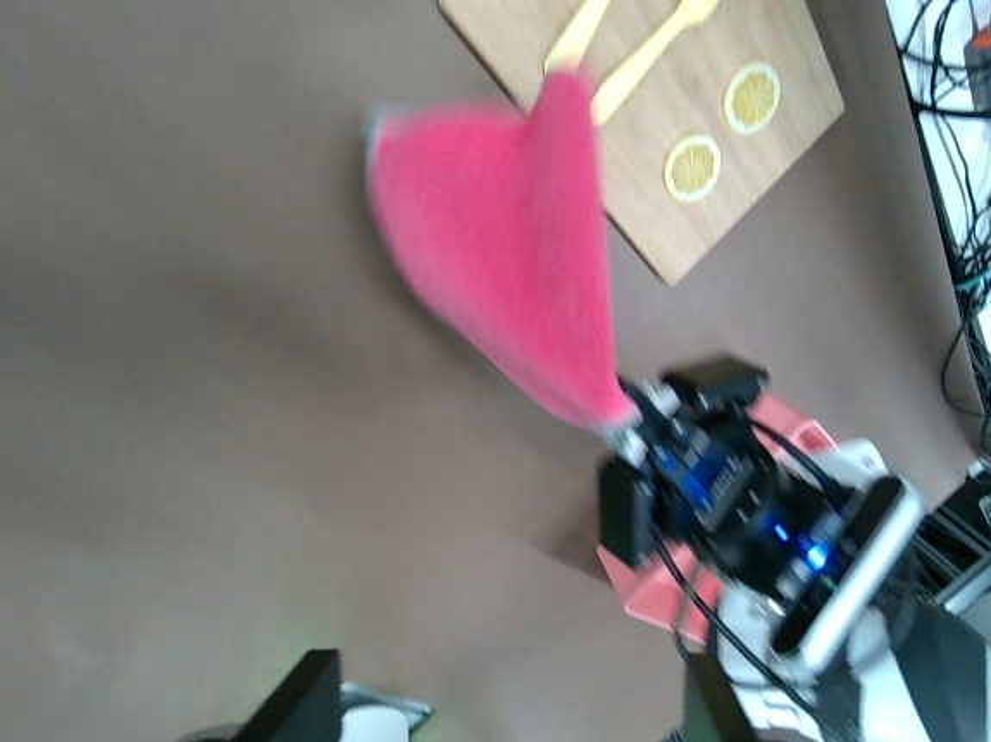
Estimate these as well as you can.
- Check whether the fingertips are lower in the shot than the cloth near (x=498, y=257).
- Yep.
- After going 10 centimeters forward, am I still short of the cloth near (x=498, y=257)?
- yep
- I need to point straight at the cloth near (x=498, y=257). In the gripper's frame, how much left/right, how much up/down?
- Move 0.021 meters to the left and 0.133 meters up.
